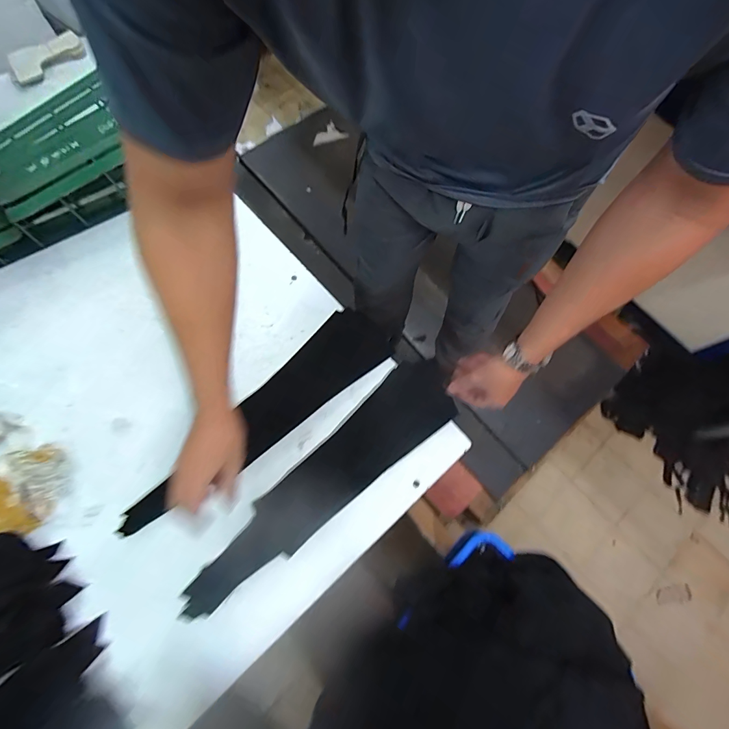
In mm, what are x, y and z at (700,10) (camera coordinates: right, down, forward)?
(158, -167, 182)

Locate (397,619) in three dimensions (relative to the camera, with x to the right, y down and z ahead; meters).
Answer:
(0.069, 0.538, 0.817)

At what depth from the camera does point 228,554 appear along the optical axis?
577 millimetres

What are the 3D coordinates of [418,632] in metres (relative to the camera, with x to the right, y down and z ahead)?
(0.108, 0.540, 0.780)

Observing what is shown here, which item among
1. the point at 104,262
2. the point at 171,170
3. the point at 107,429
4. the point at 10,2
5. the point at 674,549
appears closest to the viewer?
the point at 171,170

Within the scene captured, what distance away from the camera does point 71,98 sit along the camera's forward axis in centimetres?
69.9

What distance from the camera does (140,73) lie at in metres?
0.234

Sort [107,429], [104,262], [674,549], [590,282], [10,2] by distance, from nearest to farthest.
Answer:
1. [590,282]
2. [107,429]
3. [104,262]
4. [10,2]
5. [674,549]

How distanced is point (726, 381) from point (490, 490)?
0.962 meters

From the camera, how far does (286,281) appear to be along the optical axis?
28.33 inches

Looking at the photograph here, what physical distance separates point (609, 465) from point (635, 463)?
0.097 meters

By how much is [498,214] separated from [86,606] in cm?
82.2

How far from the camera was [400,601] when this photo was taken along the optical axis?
84.9 cm

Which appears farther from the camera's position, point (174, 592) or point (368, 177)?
point (368, 177)

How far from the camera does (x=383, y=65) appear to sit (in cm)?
26.1

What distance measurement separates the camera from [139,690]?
0.515m

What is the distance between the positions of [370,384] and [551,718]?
0.602m

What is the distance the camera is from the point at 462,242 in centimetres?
63.0

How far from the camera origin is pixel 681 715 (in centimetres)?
116.5

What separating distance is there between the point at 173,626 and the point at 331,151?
5.351ft

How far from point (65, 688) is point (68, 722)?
38 millimetres

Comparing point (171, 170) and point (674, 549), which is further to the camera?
point (674, 549)

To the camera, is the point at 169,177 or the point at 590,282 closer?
the point at 169,177
